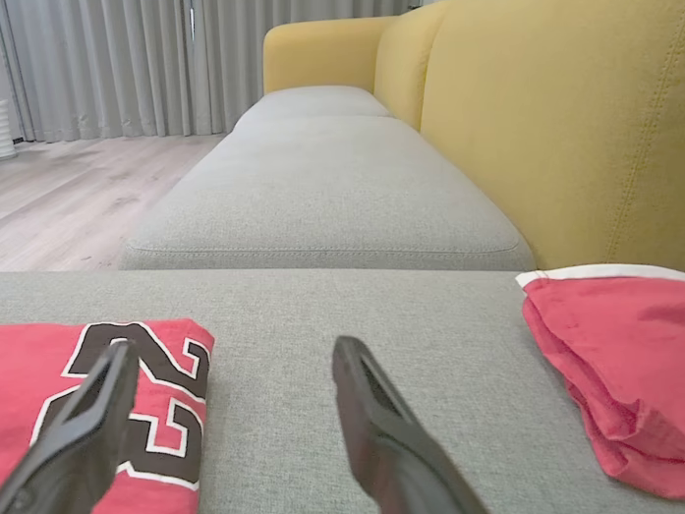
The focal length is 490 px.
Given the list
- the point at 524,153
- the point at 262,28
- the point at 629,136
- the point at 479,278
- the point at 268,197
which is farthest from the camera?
the point at 262,28

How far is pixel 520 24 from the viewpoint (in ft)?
2.859

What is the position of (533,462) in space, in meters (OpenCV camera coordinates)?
(0.089, 0.097, 0.242)

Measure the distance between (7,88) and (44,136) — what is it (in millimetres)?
415

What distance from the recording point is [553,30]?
0.743m

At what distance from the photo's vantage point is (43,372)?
0.667 feet

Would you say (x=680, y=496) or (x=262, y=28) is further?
(x=262, y=28)

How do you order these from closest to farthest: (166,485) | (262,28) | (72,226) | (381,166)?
(166,485) → (381,166) → (72,226) → (262,28)

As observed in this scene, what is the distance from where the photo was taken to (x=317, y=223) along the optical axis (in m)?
0.650

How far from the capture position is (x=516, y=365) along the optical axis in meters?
0.317

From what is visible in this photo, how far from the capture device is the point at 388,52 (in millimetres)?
2230

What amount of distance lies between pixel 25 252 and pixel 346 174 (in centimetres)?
121.8

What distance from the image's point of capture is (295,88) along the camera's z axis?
2584 millimetres

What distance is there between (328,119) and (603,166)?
93.5cm

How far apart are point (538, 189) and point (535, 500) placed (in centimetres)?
56.8

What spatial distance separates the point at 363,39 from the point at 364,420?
2775 millimetres

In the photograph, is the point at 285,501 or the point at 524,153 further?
the point at 524,153

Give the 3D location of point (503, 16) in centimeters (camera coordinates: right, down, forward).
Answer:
(26.9, -41.3, 96.3)

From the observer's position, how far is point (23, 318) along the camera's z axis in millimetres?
326

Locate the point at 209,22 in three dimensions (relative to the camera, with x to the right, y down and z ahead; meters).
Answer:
(-0.905, -1.607, 3.375)

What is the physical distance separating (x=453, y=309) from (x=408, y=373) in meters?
0.105

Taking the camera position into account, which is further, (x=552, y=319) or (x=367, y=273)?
(x=367, y=273)

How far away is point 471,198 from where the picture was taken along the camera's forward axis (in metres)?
0.771
